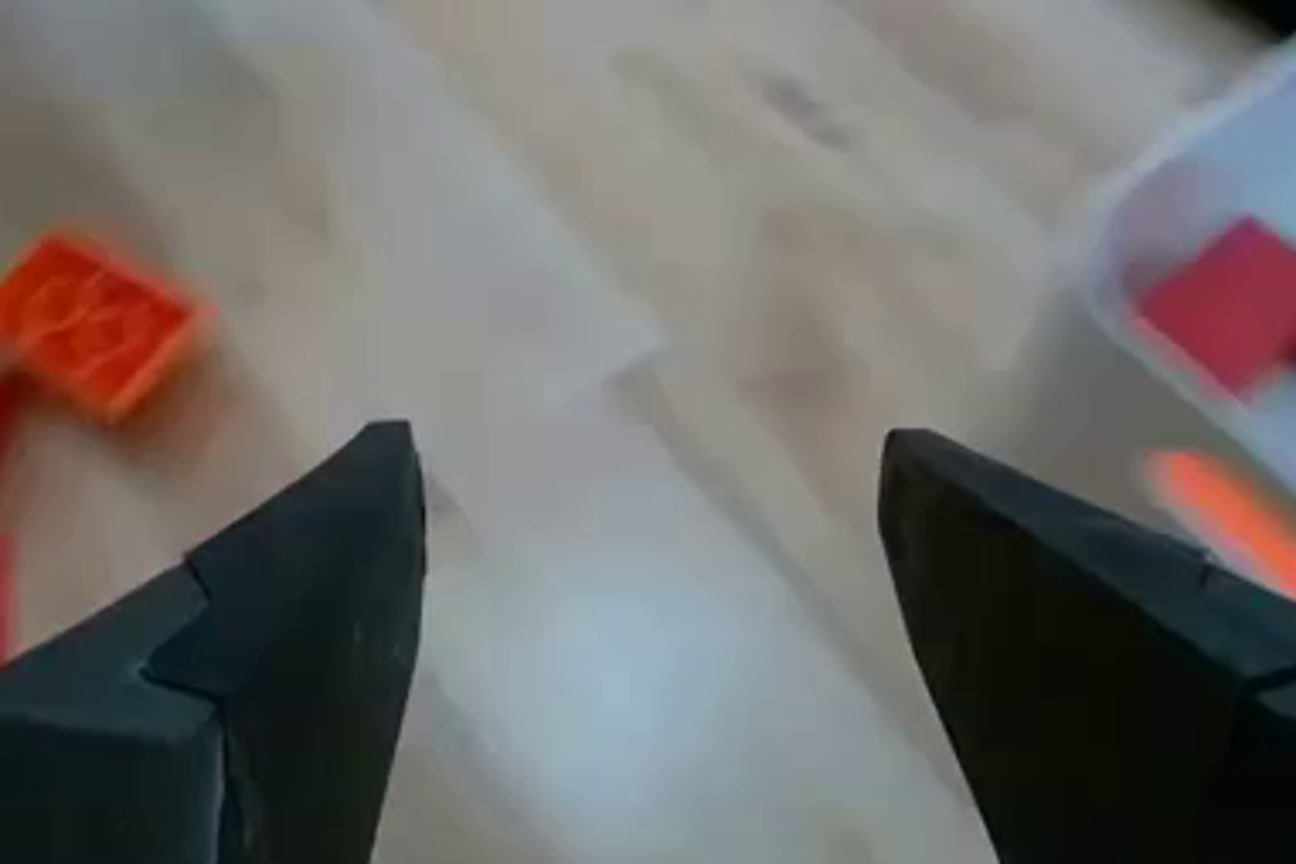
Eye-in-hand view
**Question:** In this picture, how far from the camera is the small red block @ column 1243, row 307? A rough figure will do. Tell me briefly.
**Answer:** Roughly 26 cm from the viewpoint.

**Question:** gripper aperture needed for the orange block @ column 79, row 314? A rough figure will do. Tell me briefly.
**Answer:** It's about 3 cm across.

